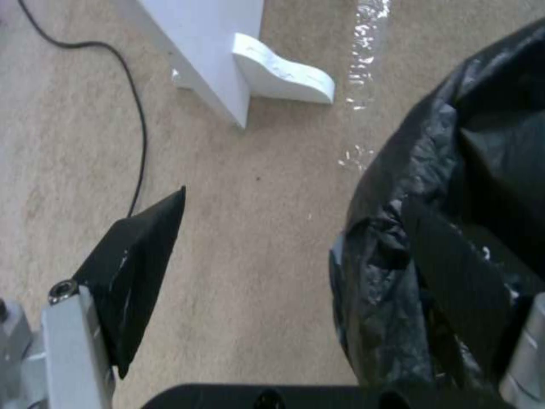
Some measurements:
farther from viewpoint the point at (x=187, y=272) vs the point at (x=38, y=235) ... The point at (x=38, y=235).
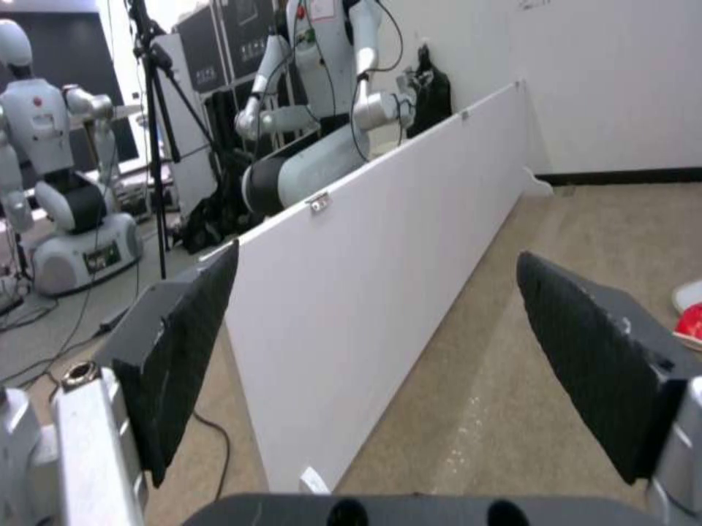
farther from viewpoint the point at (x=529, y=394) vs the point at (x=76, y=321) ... The point at (x=76, y=321).
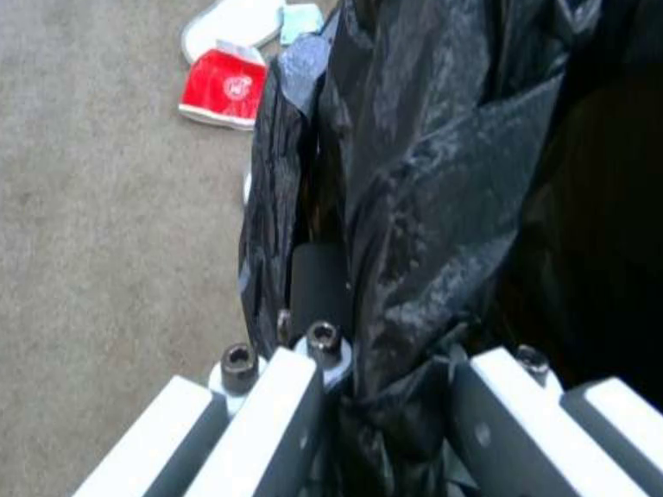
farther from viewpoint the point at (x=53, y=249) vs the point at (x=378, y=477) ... The point at (x=53, y=249).
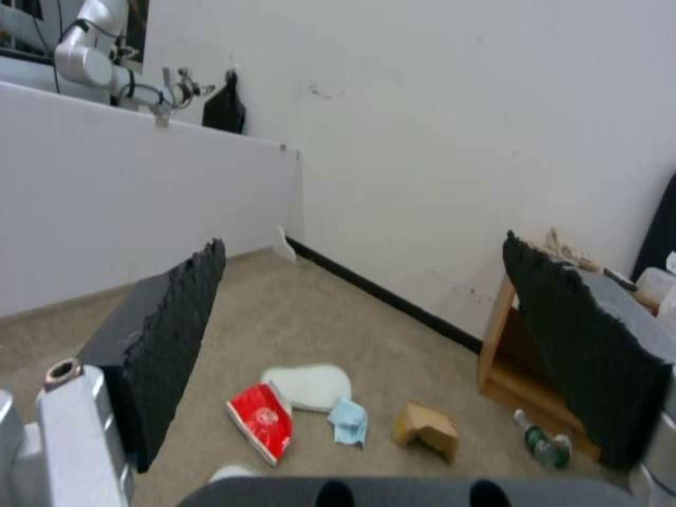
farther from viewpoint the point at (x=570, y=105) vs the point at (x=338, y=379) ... The point at (x=570, y=105).
